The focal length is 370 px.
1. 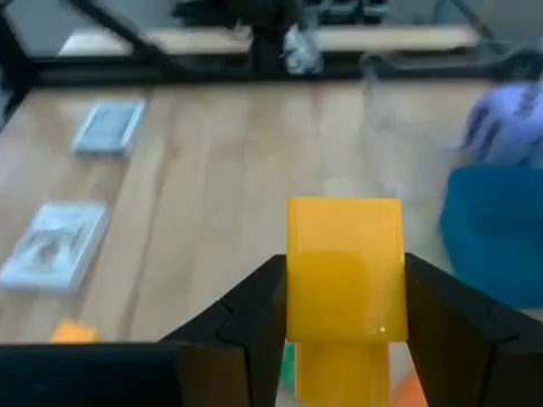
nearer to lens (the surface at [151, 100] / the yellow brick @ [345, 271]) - the yellow brick @ [345, 271]
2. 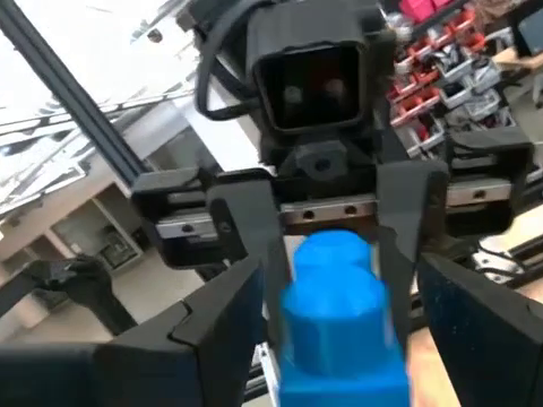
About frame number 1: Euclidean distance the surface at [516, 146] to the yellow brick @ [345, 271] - 39 centimetres
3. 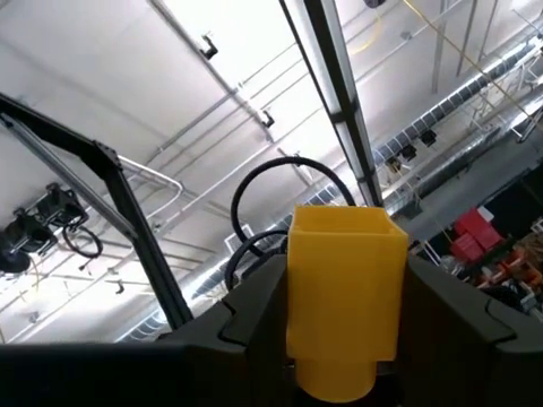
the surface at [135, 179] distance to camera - 294 centimetres
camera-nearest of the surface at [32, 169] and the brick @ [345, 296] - the brick @ [345, 296]
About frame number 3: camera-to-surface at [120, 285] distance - 399 centimetres
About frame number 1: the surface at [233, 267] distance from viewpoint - 36 centimetres
